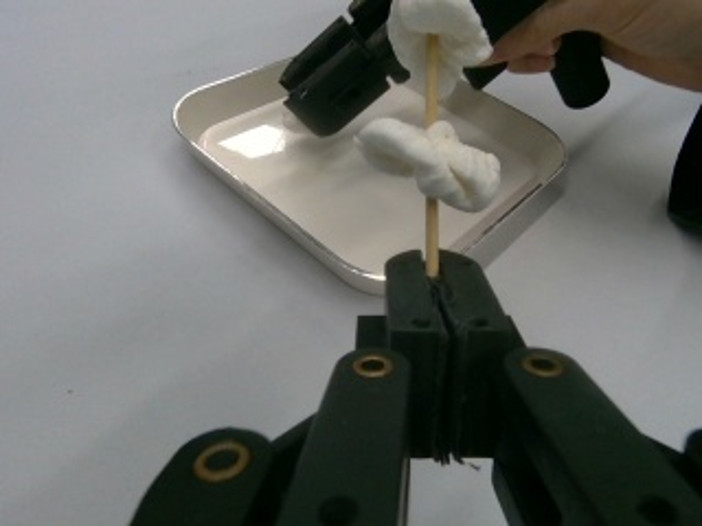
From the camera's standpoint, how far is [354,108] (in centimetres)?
20.9

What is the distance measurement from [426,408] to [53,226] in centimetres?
17.5

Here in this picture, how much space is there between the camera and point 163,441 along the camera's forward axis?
0.462ft

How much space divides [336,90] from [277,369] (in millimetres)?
118

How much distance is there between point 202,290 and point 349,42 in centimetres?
11.8

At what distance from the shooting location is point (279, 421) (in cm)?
14.8

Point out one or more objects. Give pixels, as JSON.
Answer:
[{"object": "thin wooden skewer", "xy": [431, 224]}]

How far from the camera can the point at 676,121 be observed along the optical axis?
30.4cm

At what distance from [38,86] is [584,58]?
0.271 m

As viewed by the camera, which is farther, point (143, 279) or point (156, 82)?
point (156, 82)

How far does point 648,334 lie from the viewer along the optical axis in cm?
18.4

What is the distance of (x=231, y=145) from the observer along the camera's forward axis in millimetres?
233

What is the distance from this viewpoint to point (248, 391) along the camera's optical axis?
0.154 meters

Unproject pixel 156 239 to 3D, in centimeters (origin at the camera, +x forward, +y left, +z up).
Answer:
(19.2, 7.6, 0.9)

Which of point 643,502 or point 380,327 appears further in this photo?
point 380,327

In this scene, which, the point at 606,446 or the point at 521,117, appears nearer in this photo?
the point at 606,446

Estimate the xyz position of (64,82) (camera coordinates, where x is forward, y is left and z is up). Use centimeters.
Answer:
(25.7, 15.0, 9.5)

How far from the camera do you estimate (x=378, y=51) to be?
197mm
